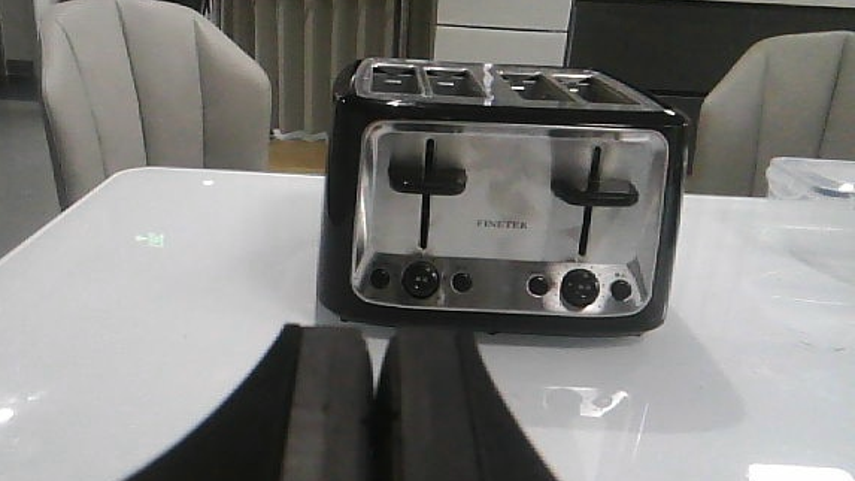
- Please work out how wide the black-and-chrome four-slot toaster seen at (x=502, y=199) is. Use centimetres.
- 25.0 cm.
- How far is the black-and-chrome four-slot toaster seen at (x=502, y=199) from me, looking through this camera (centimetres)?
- 51.3 cm.
